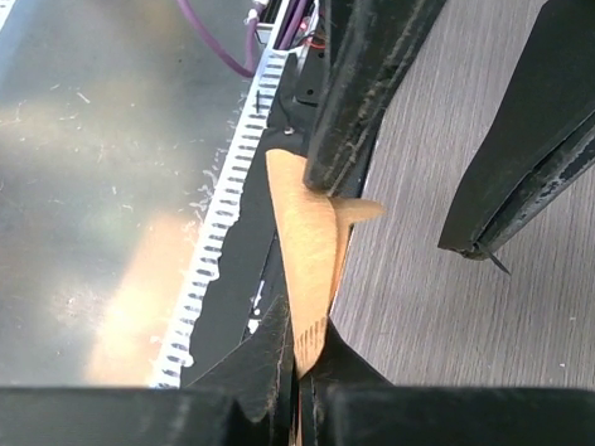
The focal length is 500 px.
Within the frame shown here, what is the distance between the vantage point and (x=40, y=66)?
0.555 meters

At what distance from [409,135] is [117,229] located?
27.6 cm

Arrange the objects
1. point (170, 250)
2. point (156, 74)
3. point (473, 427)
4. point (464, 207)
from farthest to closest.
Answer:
point (156, 74) → point (170, 250) → point (464, 207) → point (473, 427)

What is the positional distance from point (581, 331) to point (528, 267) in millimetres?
57

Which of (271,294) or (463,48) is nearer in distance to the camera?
(271,294)

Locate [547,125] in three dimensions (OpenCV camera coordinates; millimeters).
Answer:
(55, -22, 109)

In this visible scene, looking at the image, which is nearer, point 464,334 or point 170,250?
point 464,334

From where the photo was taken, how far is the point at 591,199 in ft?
1.214

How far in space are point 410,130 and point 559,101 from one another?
0.325 meters

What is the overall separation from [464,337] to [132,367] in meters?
0.269

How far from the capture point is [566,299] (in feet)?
1.149

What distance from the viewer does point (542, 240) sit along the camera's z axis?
0.368 meters

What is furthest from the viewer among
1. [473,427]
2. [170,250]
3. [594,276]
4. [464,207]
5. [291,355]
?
[170,250]

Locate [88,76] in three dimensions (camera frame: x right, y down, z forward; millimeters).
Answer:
(-221, -155, 533)

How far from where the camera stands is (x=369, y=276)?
39.0 centimetres

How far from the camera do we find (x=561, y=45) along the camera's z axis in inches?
4.52

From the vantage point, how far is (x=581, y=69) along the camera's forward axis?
0.104 m

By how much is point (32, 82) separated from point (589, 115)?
58.4 centimetres

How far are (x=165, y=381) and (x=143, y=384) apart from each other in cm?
2.1

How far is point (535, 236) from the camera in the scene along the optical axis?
0.371 metres

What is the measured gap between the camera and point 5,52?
1.891 ft

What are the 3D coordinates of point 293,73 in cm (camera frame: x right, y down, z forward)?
(-0.4, -13.9, 47.0)

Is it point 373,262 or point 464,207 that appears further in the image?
point 373,262
